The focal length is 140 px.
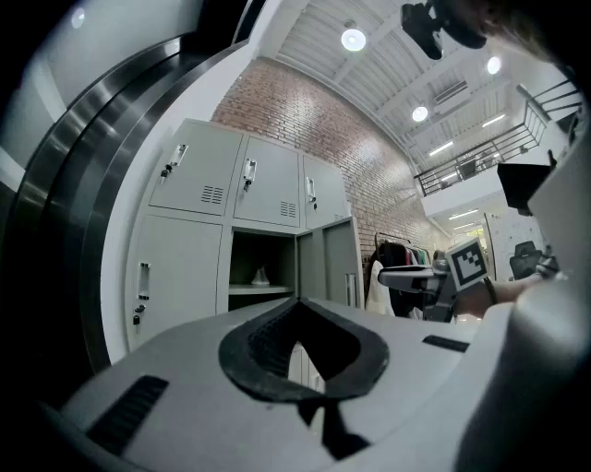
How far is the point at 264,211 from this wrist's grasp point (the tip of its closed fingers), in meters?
0.437

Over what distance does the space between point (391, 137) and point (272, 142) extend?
6589 mm

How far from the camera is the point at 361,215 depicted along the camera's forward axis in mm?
1565

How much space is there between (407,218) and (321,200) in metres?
3.001

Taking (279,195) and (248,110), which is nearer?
(279,195)

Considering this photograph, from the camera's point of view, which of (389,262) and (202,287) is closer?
(202,287)

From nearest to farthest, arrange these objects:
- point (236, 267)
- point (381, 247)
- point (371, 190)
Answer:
point (236, 267) → point (381, 247) → point (371, 190)

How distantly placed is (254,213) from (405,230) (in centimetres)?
297.5

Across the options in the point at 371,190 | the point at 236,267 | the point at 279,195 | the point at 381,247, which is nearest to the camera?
the point at 279,195

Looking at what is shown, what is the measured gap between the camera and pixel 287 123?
1.318 m

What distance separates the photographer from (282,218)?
21.05 inches

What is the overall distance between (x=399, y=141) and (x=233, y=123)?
6832 mm

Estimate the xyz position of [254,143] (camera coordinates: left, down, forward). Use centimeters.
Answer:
(19.2, -41.3, 55.3)

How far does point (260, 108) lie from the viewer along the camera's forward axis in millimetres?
1177

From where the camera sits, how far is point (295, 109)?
148.5 centimetres

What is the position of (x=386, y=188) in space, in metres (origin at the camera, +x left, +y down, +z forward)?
(-1.667, -0.850, 2.266)

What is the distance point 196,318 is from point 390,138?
674.6cm

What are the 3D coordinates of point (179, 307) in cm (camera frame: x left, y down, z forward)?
(33.0, 20.8, 29.7)

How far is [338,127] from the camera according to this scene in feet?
6.347

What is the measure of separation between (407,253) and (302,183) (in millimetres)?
1032

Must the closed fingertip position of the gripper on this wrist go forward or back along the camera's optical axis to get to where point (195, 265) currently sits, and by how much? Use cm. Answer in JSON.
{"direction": "forward", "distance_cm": 24.1}

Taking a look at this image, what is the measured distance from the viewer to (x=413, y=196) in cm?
343.1

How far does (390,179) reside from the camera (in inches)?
100.44

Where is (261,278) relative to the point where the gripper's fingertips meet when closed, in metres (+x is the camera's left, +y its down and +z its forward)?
(0.171, 0.157, 0.515)

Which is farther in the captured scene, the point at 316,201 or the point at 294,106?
the point at 294,106

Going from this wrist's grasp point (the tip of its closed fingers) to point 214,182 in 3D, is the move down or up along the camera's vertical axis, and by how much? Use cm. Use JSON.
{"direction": "up", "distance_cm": 23.8}

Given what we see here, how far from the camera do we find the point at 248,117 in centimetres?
107.0
